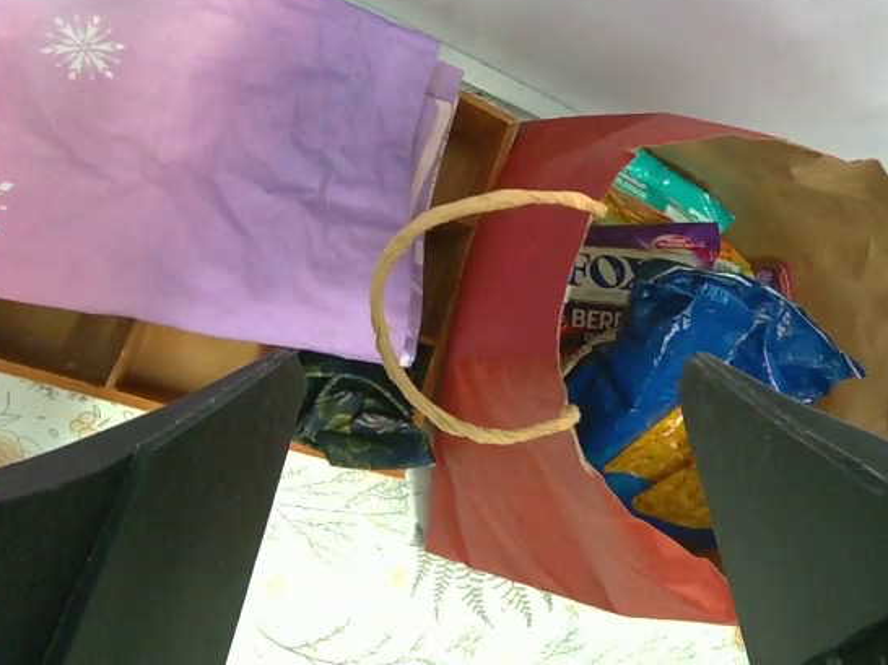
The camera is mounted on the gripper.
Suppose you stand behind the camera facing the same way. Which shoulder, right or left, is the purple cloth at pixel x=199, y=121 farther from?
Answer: right
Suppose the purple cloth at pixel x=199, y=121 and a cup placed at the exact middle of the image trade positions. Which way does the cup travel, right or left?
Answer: left
